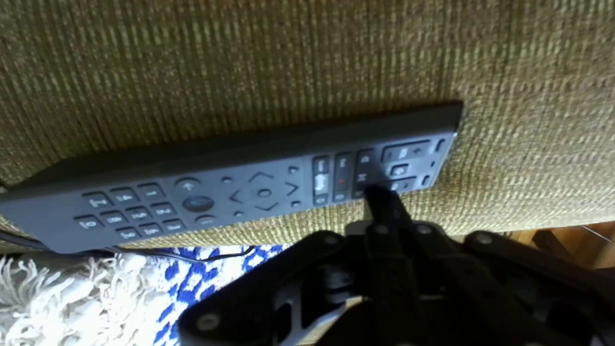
Question: Order the number keys located at x=137, y=213 and pixel x=536, y=205 by distance to the camera: which is closest?
[A] pixel x=536, y=205
[B] the number keys located at x=137, y=213
Answer: [B] the number keys located at x=137, y=213

Question: Is pixel x=100, y=179 or is pixel x=547, y=302 the farther one from the camera?
[A] pixel x=547, y=302
[B] pixel x=100, y=179
Answer: [B] pixel x=100, y=179

Question: Please report the distance between the lens and the grey remote control located at x=250, y=190.
[A] 22 inches
[B] 6 inches
[C] 11 inches
Answer: [B] 6 inches

Question: Estimate depth: pixel x=248, y=86.
[A] 6 inches
[B] 3 inches
Answer: [A] 6 inches

Question: In this image, which is closer: pixel x=550, y=186 or the button rows located at x=342, y=169?
[A] pixel x=550, y=186
[B] the button rows located at x=342, y=169
Answer: [B] the button rows located at x=342, y=169

Question: Which sits closer to the camera, pixel x=65, y=242 or pixel x=583, y=242, in this frame?
[A] pixel x=583, y=242
[B] pixel x=65, y=242
Answer: [B] pixel x=65, y=242

